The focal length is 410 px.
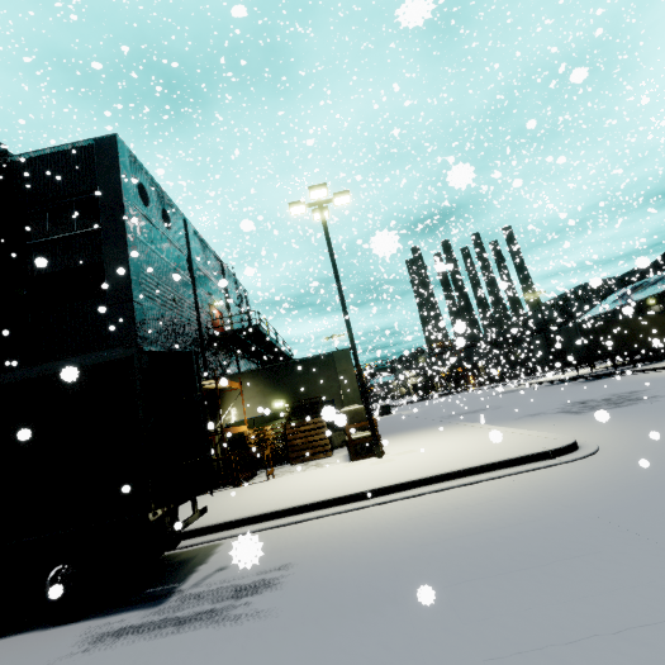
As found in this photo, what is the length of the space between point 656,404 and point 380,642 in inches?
586

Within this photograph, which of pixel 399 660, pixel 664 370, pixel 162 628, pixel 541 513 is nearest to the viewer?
pixel 399 660

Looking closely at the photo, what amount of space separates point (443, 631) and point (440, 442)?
1107cm

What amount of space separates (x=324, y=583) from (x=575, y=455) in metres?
6.73

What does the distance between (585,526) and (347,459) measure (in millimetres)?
11815

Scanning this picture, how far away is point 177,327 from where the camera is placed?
1993 centimetres

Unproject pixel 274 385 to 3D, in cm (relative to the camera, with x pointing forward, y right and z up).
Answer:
(2264, -331, -290)

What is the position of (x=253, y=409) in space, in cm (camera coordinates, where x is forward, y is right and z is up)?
(2245, -439, -418)

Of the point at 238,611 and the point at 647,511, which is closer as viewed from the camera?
the point at 238,611

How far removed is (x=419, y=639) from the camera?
4005mm

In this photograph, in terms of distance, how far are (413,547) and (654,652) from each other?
3.36 meters

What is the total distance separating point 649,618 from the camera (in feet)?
11.9

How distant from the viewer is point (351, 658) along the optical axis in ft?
12.9

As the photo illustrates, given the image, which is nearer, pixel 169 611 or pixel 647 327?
pixel 169 611

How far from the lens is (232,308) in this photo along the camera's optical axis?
32219 mm

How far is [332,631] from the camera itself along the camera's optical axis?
4.47 metres

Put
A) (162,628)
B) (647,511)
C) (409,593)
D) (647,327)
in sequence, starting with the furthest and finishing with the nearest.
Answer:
(647,327)
(647,511)
(162,628)
(409,593)

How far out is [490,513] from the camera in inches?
278

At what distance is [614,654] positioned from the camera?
330cm

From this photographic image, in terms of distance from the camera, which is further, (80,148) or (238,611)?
(80,148)

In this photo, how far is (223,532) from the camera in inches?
369

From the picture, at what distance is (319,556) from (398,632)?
2.81m

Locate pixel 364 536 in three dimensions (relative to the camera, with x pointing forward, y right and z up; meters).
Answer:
(7.27, 0.52, -3.49)
